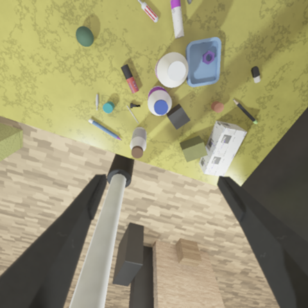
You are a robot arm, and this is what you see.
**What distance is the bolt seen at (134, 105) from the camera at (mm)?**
459 millimetres from the camera.

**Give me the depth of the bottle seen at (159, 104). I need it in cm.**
Looks like 33 centimetres.

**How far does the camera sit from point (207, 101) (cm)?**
Roughly 47 centimetres.

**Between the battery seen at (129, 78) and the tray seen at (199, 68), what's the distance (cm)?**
I'd say 19 centimetres.

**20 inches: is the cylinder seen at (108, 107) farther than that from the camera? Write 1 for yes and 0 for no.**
0

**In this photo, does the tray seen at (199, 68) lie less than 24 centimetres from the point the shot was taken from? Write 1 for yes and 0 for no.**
0

